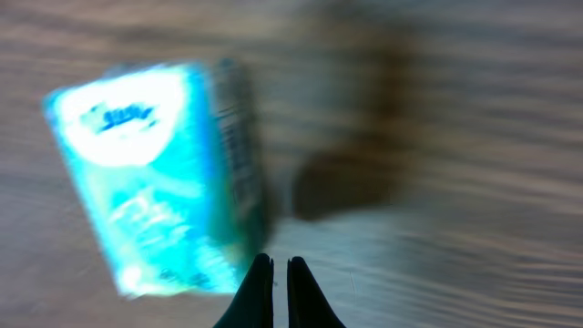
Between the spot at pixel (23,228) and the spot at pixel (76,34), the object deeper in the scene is the spot at pixel (23,228).
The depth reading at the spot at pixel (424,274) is 10.8 centimetres.
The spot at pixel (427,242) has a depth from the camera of 10.3 centimetres.
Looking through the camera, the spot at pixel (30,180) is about 13.7 centimetres away.
